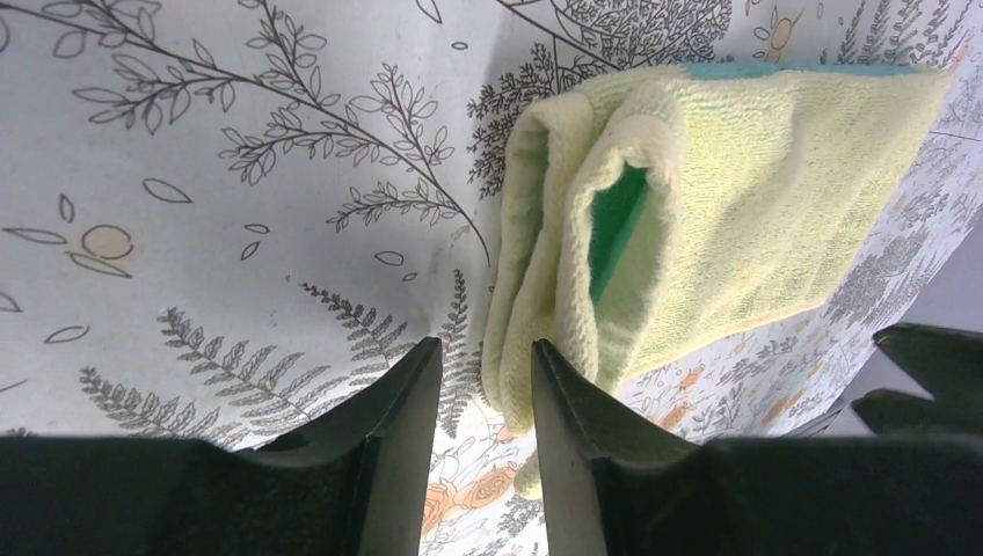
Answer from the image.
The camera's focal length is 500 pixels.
Input: How far is the towel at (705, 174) from my fingertips?
A: 2 in B: 3 in
Output: B
